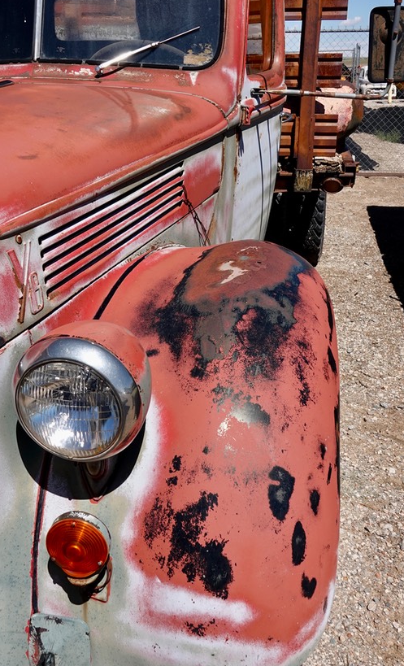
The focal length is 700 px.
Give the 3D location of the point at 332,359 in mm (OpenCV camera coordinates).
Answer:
(352, 73, 1912)

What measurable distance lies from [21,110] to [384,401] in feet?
9.47

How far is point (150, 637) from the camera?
1532 millimetres

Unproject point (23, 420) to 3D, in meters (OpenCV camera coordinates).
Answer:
(-0.37, 0.18, 1.45)

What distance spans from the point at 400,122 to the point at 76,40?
45.5ft

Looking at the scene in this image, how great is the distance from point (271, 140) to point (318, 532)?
120 inches

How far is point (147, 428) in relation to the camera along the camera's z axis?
1.64 m

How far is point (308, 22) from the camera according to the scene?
4.82 m

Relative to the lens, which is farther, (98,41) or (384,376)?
(384,376)

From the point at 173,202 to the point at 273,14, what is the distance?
6.12 feet

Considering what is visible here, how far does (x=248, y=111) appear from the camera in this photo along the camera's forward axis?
123 inches

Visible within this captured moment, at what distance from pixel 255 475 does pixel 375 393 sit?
287cm

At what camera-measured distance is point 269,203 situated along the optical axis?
4.54 m

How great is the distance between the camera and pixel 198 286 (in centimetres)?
192

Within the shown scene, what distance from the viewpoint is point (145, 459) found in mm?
1605

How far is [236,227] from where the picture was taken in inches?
136

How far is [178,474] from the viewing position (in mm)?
1580

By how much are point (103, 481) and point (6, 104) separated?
117cm

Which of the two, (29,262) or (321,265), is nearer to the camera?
(29,262)

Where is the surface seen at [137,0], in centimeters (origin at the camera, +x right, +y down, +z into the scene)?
(-26, -135, 287)

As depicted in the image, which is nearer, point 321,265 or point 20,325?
point 20,325

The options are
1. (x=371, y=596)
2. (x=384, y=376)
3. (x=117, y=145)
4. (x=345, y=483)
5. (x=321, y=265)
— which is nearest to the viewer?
(x=117, y=145)

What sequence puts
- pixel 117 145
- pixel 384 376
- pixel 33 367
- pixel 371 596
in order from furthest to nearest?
1. pixel 384 376
2. pixel 371 596
3. pixel 117 145
4. pixel 33 367
